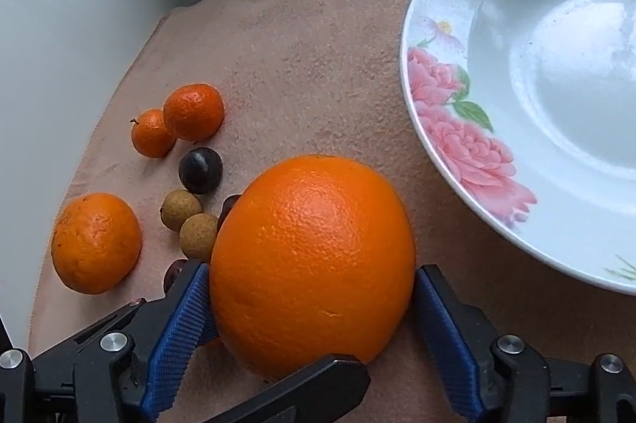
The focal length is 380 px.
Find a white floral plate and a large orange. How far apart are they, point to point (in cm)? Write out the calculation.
White floral plate: at (597, 53), depth: about 10.9 cm
Large orange: at (313, 248), depth: about 9.4 cm
Offset in the image plane: about 13.1 cm
Depth offset = 10.9 - 9.4 = 1.5 cm
Distance = sqrt(offset in the image plane^2 + depth offset^2) = sqrt(13.1^2 + 1.5^2) = 13.2 cm
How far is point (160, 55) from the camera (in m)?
0.369
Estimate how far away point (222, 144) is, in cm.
23.1
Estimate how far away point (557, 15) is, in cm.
12.5
